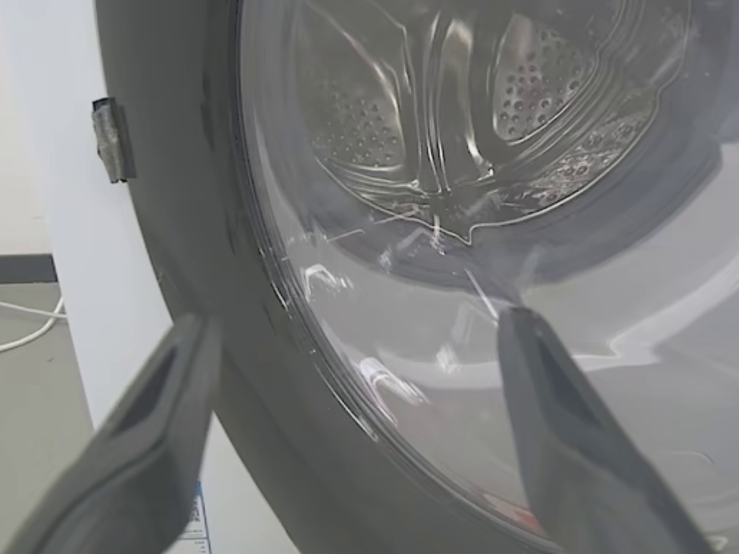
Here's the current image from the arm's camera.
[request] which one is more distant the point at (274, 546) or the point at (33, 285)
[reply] the point at (33, 285)
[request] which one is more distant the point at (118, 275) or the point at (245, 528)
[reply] the point at (245, 528)
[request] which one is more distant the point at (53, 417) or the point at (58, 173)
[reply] the point at (53, 417)
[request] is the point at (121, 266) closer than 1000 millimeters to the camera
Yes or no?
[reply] yes
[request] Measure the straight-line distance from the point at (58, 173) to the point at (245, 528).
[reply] 350 millimeters
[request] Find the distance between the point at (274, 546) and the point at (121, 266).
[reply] 307 millimeters
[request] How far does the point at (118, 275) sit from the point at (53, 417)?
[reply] 486 millimeters
